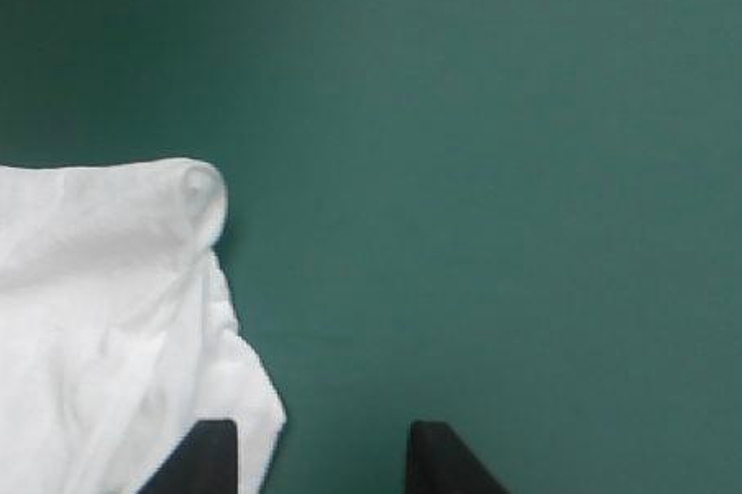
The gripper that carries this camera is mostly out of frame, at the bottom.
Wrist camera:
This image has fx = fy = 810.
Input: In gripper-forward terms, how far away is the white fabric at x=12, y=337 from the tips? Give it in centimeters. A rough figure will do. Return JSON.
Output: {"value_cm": 17}
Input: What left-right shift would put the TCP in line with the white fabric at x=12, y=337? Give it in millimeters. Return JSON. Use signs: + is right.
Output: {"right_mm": -111}
